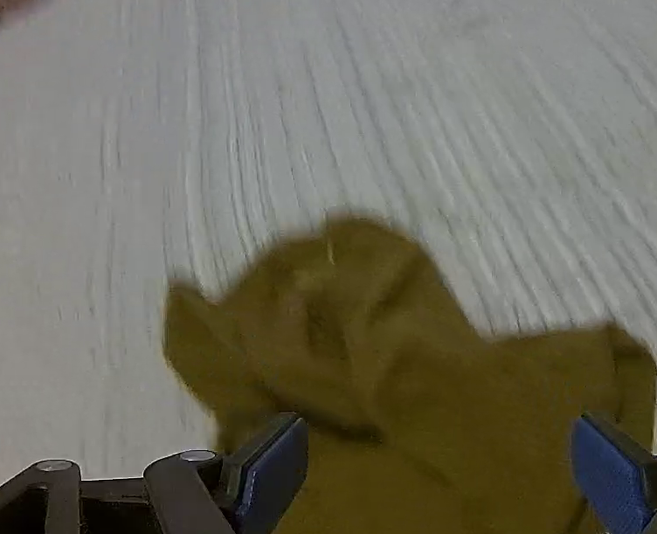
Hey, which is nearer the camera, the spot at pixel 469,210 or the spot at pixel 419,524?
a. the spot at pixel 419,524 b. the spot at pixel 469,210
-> a. the spot at pixel 419,524
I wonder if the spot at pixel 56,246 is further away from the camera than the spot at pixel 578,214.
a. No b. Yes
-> b. Yes
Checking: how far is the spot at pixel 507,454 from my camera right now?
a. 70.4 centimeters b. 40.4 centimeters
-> b. 40.4 centimeters
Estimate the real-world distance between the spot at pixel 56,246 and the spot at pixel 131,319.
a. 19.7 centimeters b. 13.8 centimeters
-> a. 19.7 centimeters
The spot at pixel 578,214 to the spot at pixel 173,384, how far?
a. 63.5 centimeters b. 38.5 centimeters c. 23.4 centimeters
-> b. 38.5 centimeters
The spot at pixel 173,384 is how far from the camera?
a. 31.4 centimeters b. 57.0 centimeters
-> b. 57.0 centimeters
